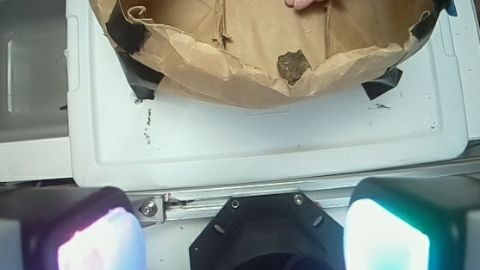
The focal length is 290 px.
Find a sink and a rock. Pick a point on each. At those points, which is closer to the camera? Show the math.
Sink: at (19, 75), depth ~ 37.7 cm
Rock: at (294, 65), depth ~ 26.6 cm
Comparison: 26.6 < 37.7
Answer: rock
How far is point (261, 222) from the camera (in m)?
0.256
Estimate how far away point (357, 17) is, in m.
0.289
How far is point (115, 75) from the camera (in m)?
0.302
